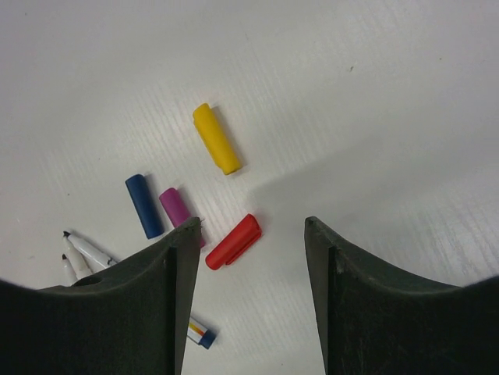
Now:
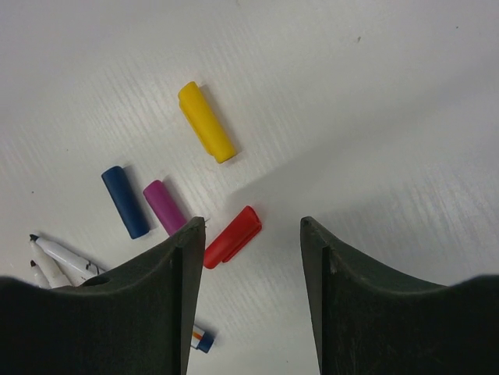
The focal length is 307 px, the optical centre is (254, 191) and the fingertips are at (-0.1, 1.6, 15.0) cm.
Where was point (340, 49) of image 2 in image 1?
[334, 77]
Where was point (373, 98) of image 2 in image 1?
[364, 119]
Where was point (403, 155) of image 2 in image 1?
[395, 170]
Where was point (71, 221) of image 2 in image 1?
[98, 221]
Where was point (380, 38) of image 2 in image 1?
[371, 68]
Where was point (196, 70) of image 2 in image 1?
[210, 93]
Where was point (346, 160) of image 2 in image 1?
[342, 174]
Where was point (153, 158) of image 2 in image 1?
[170, 168]
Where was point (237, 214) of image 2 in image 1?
[240, 221]
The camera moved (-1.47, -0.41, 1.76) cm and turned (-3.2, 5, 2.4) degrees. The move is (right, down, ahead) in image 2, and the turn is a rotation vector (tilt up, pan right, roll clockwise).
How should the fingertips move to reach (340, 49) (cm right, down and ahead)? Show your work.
In image 1: (334, 77)
Lens distortion: small
Corrected for the turn = (334, 77) rotated by (3.2, -5, -2.4) degrees = (302, 57)
Parallax in x = 302 - 340 = -38 px
Pixels from centre = 302 - 254 = 48 px
Depth = (focal length * move right - pixels from centre * move ahead) / parallax = (307 * (-1.47) - 48 * 1.76) / (-38) = (-451.29 - 84.48) / (-38) = -535.77 / (-38) = 14.1 cm
Right of the camera = (x - centre x) * depth / focal length = (340 - 254) * 14.1 / 307 = 3.9 cm
Down from the camera = (y - centre y) * depth / focal length = (49 - 191) * 14.1 / 307 = -6.5 cm
From the fingertips = (right, down, depth) - fingertips = (3.9, -6.5, 14.1) - (-0.1, 1.6, 15.0) = (4.0, -8.1, -0.9) cm
Would the fingertips close on that exact spot? no
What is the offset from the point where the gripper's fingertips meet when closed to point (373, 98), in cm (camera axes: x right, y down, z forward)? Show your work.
In image 1: (364, 119)
Lens distortion: small
Corrected for the turn = (364, 119) rotated by (3.2, -5, -2.4) degrees = (333, 99)
Parallax in x = 333 - 373 = -40 px
Pixels from centre = 333 - 254 = 79 px
Depth = (focal length * move right - pixels from centre * move ahead) / parallax = (307 * (-1.47) - 79 * 1.76) / (-40) = (-451.29 - 139.04) / (-40) = -590.33 / (-40) = 14.8 cm
Right of the camera = (x - centre x) * depth / focal length = (373 - 254) * 14.8 / 307 = 5.7 cm
Down from the camera = (y - centre y) * depth / focal length = (98 - 191) * 14.8 / 307 = -4.5 cm
From the fingertips = (right, down, depth) - fingertips = (5.7, -4.5, 14.8) - (-0.1, 1.6, 15.0) = (5.8, -6.1, -0.2) cm
Would the fingertips close on that exact spot? no
